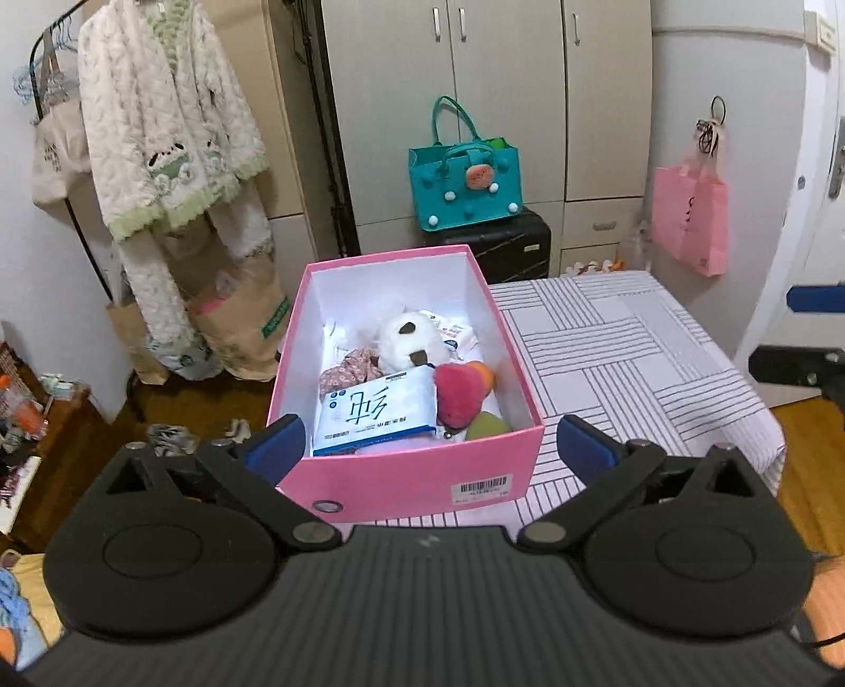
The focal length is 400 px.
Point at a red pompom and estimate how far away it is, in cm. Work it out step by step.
Position in the image: (462, 390)
Endpoints: (458, 364), (465, 427)
Apparent span = sqrt((465 - 458)^2 + (427 - 364)^2) = 63 px
True span ≈ 6.2 cm
Distance from the camera = focal length * true span / apparent span = 400 * 6.2 / 63 = 39.4 cm
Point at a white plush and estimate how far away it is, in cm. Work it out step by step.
Position in the image: (397, 346)
Endpoints: (379, 346), (440, 335)
Apparent span = sqrt((440 - 379)^2 + (346 - 335)^2) = 62 px
True span ≈ 6.6 cm
Distance from the camera = focal length * true span / apparent span = 400 * 6.6 / 62 = 42.6 cm
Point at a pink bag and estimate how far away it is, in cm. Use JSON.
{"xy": [691, 194], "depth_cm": 91.0}
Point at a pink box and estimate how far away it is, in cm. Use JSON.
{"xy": [347, 291], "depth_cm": 50.3}
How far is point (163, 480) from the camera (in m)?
0.07
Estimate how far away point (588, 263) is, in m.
1.41
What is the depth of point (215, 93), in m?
0.83
